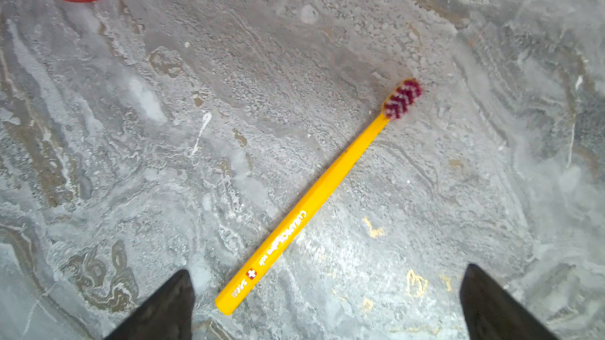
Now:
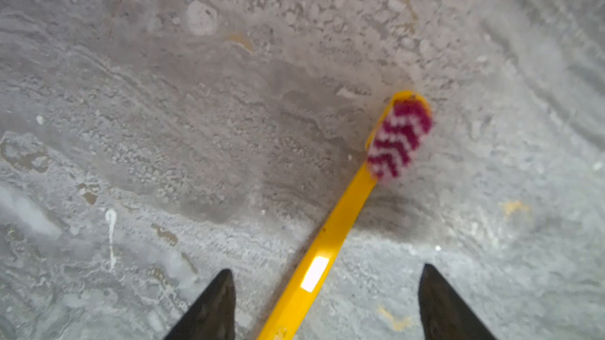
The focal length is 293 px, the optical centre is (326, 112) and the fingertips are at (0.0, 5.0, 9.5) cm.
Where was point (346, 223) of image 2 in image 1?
[358, 152]
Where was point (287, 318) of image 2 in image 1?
[303, 213]
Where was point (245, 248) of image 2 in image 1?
[290, 158]
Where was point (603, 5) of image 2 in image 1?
[509, 63]
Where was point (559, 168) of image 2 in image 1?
[481, 145]
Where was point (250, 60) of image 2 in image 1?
[329, 43]
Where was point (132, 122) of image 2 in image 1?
[246, 60]
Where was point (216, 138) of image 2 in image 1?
[294, 82]
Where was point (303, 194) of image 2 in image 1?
[337, 129]
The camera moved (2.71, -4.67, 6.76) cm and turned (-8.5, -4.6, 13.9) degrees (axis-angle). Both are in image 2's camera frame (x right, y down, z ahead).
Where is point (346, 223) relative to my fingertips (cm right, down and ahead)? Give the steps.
Same point in image 1: (358, 152)
Lens distortion: small
With the camera's turn undone = (358, 152) rotated by (8.5, 4.6, -13.9) degrees = (385, 97)
Parallax in y = 97 - 223 = -126 px
Pixels from centre = 97 - 112 = -15 px
Depth = (focal length * move down - pixels from centre * move ahead) / parallax = (293 * (-4.67) - (-15) * 6.76) / (-126) = (-1368.31 - (-101.4)) / (-126) = -1266.91 / (-126) = 10.1 cm
Right of the camera: about 0.7 cm
Down from the camera: about 3.6 cm
Offset = (right, down, depth) - fingertips = (0.7, 3.6, 10.1) - (0.0, 5.0, 9.5) = (0.7, -1.4, 0.6) cm
Between the fingers? maybe
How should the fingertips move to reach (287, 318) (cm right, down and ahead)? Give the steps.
Same point in image 1: (303, 213)
Lens distortion: small
With the camera's turn undone = (303, 213) rotated by (8.5, 4.6, -13.9) degrees = (346, 166)
Parallax in y = 166 - 318 = -152 px
Pixels from centre = 166 - 112 = 54 px
Depth = (focal length * move down - pixels from centre * move ahead) / parallax = (293 * (-4.67) - 54 * 6.76) / (-152) = (-1368.31 - 365.04) / (-152) = -1733.35 / (-152) = 11.4 cm
Right of the camera: about -1.5 cm
Down from the camera: about 7.5 cm
Offset = (right, down, depth) - fingertips = (-1.5, 7.5, 11.4) - (0.0, 5.0, 9.5) = (-1.5, 2.5, 1.9) cm
Between the fingers? no
